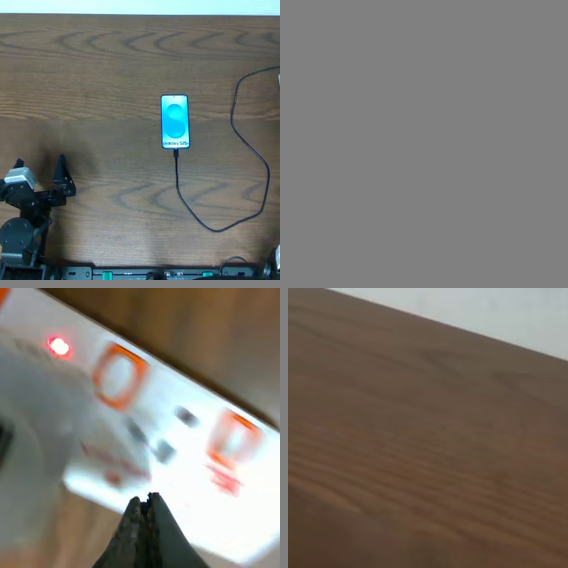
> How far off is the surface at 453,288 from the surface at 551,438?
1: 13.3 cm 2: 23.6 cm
2
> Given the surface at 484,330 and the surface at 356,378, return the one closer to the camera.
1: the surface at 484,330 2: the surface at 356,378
2
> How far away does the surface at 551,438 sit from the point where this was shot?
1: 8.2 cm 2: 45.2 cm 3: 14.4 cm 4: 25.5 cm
2
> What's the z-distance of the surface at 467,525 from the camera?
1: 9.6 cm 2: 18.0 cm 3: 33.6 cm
3
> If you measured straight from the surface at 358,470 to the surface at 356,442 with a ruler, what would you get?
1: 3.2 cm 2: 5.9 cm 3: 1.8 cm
1
